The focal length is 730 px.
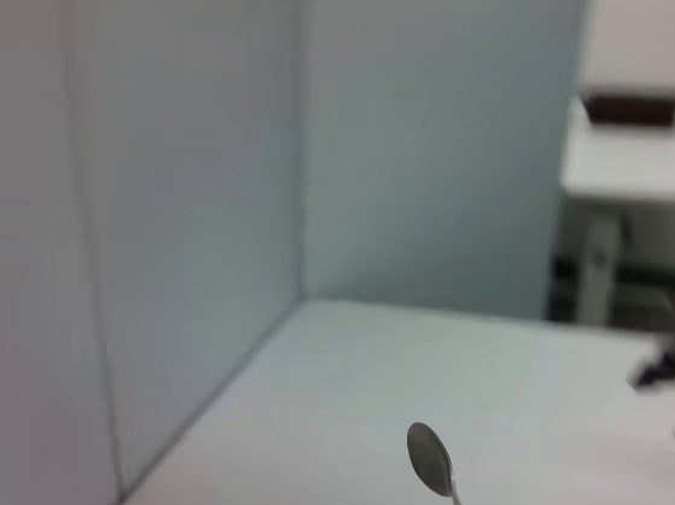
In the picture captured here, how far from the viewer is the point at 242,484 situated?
598mm

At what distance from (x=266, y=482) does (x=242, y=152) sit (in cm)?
31.0

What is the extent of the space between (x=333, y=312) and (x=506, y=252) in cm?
25.9

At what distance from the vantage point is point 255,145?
0.74 m

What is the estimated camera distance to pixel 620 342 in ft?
2.65

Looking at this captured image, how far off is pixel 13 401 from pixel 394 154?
1.839 feet

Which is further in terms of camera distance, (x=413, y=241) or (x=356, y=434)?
(x=413, y=241)

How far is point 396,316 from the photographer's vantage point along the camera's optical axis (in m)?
0.88

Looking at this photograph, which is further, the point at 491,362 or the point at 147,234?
the point at 491,362

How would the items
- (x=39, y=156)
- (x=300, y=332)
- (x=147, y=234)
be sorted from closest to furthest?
(x=39, y=156), (x=147, y=234), (x=300, y=332)

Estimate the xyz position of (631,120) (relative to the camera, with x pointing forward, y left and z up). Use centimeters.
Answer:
(195.3, -77.0, 34.7)

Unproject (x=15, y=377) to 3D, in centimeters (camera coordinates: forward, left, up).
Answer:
(45.5, 20.0, -7.8)

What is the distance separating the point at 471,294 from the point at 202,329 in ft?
1.45

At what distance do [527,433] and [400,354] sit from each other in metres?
0.18

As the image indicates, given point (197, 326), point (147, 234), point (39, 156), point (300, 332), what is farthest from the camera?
point (300, 332)

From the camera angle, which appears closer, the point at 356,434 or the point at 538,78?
the point at 356,434

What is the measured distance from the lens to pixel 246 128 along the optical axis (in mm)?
717

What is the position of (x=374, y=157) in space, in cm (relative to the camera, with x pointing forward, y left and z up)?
(89.6, -4.5, 11.6)

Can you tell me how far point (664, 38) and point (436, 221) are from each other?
1607 millimetres

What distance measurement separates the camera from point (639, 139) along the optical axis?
1855 mm

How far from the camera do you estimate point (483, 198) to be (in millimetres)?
948

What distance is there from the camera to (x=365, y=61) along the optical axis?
2.793 ft

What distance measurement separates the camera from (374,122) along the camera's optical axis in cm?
88.0
